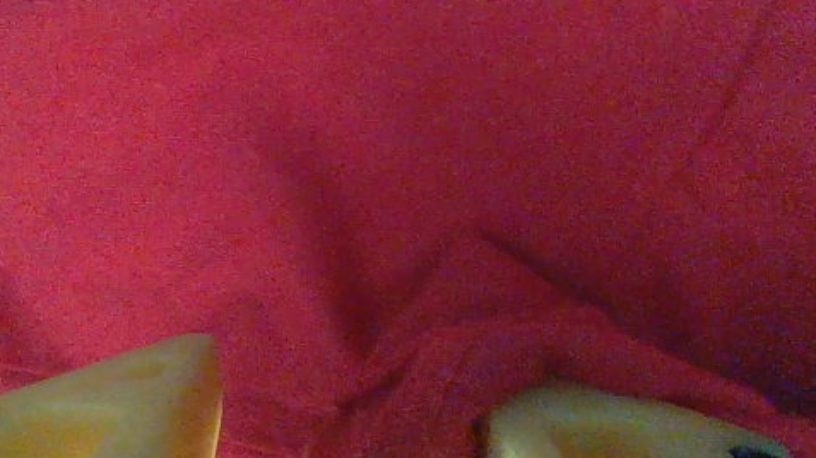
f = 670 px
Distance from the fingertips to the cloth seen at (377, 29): 5.8 cm.
